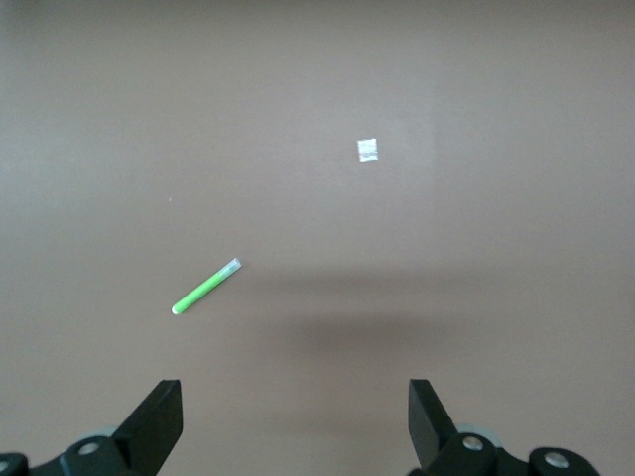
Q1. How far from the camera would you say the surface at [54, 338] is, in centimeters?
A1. Approximately 63.2 centimeters.

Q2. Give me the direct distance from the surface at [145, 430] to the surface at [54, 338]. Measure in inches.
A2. Approximately 25.7 inches.

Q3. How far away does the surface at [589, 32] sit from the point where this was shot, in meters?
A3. Approximately 0.483 meters.

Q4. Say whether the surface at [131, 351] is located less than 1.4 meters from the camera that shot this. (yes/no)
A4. Yes.

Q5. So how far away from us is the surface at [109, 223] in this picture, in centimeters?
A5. Approximately 59.5 centimeters.

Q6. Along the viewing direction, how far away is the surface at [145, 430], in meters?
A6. Approximately 0.118 meters.

